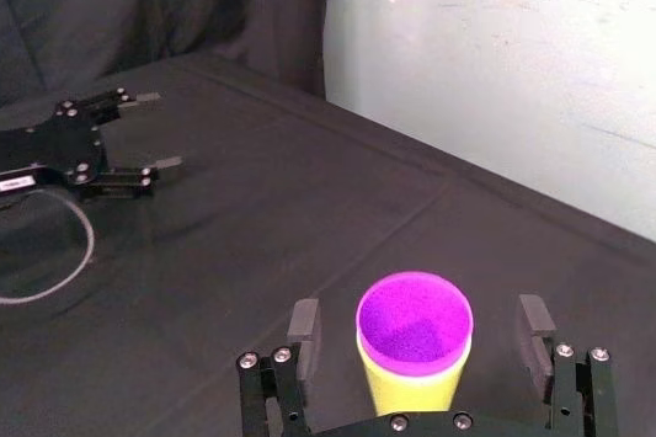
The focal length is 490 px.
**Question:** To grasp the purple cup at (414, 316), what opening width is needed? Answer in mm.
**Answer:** Approximately 62 mm.

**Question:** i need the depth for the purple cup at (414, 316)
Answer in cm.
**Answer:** It's 28.6 cm away.

